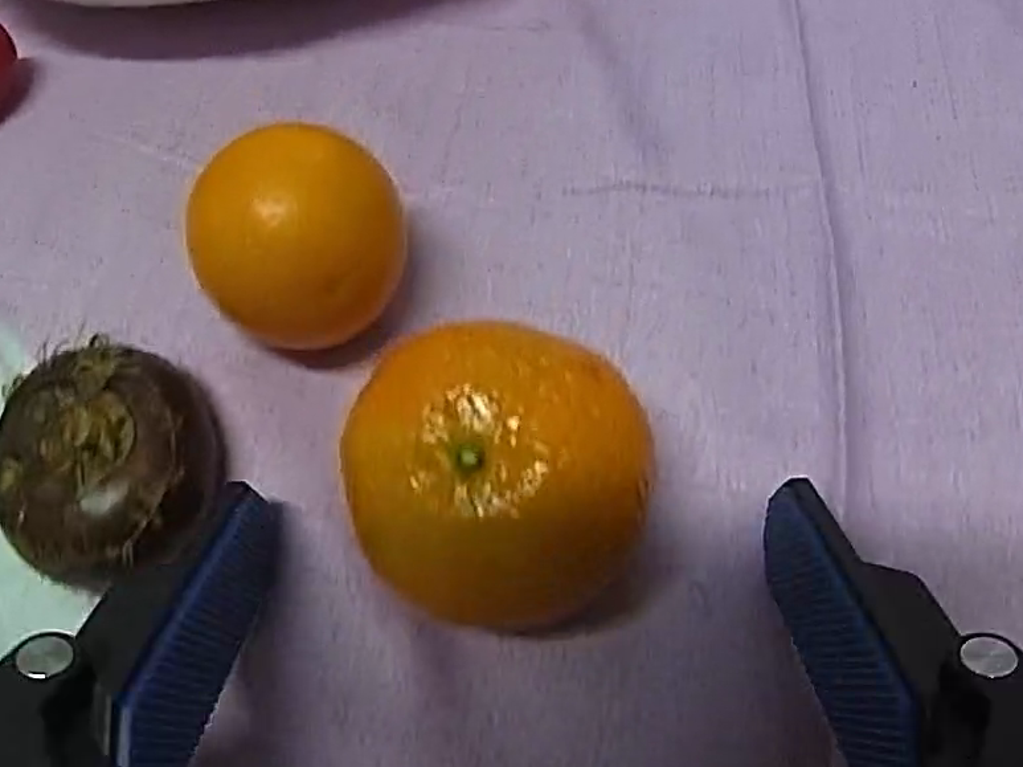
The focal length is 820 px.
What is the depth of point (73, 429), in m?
0.110
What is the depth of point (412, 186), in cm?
16.0
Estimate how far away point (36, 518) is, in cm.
10.6
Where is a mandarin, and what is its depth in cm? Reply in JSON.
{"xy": [498, 473], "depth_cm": 9.7}
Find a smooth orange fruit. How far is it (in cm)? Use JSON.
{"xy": [294, 236], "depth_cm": 11.9}
